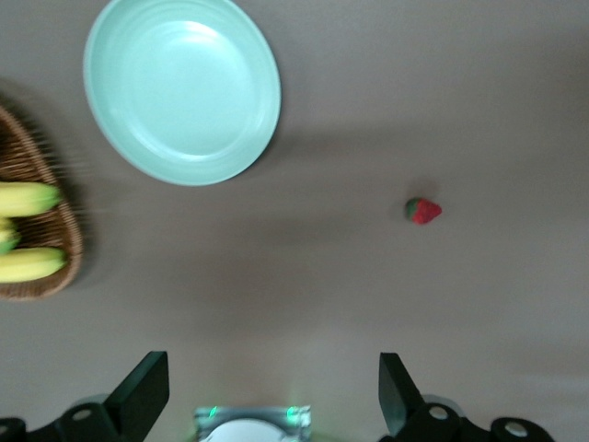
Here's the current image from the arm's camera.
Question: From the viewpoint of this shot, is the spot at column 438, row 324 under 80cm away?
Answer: Yes

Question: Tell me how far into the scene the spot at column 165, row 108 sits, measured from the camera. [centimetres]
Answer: Looks like 38.9cm.

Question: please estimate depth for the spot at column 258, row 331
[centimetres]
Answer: 52.4cm.

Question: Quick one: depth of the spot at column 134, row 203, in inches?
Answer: It's about 17.4in away.

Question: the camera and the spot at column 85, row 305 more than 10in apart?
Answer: Yes

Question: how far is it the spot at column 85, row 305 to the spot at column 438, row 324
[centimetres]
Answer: About 51.0cm, straight-line.

